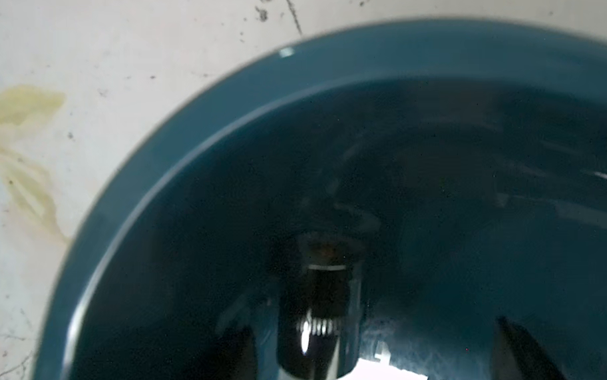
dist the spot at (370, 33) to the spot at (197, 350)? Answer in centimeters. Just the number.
6.8
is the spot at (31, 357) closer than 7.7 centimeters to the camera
No
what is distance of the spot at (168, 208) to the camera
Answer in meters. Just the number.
0.059
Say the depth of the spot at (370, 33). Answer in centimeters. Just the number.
4.4
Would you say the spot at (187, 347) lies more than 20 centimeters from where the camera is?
No
